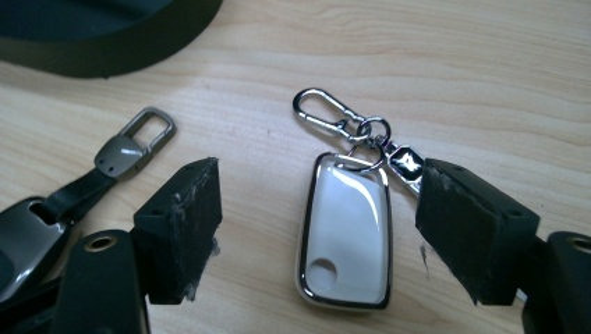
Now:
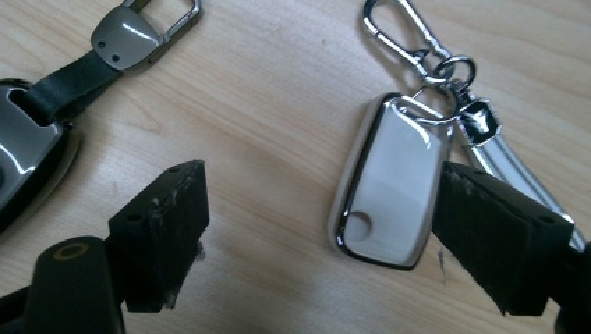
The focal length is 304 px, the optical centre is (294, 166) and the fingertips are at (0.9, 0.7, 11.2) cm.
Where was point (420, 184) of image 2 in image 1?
[371, 223]
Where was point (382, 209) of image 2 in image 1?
[341, 252]
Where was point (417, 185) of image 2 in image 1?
[368, 225]
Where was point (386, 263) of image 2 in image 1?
[359, 303]
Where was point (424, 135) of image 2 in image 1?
[363, 182]
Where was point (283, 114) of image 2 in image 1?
[244, 190]
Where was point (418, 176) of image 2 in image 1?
[367, 216]
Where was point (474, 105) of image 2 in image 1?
[399, 151]
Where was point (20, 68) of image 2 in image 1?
[41, 190]
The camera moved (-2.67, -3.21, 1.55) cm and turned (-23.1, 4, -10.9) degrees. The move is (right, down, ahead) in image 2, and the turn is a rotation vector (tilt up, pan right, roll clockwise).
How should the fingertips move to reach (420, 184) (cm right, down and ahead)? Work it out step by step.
Match in image 1: (371, 223)
Lens distortion: small
Corrected for the turn = (371, 223) rotated by (23.1, -4, 10.9) degrees = (348, 111)
Shift in y = 111 - 184 = -73 px
Pixels from centre = 111 - 166 = -55 px
Depth = (focal length * move down - pixels from centre * move ahead) / shift = (304 * (-3.21) - (-55) * 1.55) / (-73) = (-975.84 - (-85.25)) / (-73) = -890.59 / (-73) = 12.2 cm
Right of the camera = (x - centre x) * depth / focal length = (420 - 294) * 12.2 / 304 = 5.1 cm
Down from the camera = (y - centre y) * depth / focal length = (184 - 166) * 12.2 / 304 = 0.7 cm
Offset = (right, down, depth) - fingertips = (5.1, 0.7, 12.2) - (0.9, 0.7, 11.2) = (4.2, 0.0, 1.0) cm
Between the fingers? maybe
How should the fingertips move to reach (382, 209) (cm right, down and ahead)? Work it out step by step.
Match in image 1: (341, 252)
Lens distortion: small
Corrected for the turn = (341, 252) rotated by (23.1, -4, 10.9) degrees = (313, 133)
Shift in y = 133 - 209 = -76 px
Pixels from centre = 133 - 166 = -33 px
Depth = (focal length * move down - pixels from centre * move ahead) / shift = (304 * (-3.21) - (-33) * 1.55) / (-76) = (-975.84 - (-51.15)) / (-76) = -924.69 / (-76) = 12.2 cm
Right of the camera = (x - centre x) * depth / focal length = (382 - 294) * 12.2 / 304 = 3.5 cm
Down from the camera = (y - centre y) * depth / focal length = (209 - 166) * 12.2 / 304 = 1.7 cm
Offset = (right, down, depth) - fingertips = (3.5, 1.7, 12.2) - (0.9, 0.7, 11.2) = (2.6, 1.0, 1.0) cm
Between the fingers? maybe
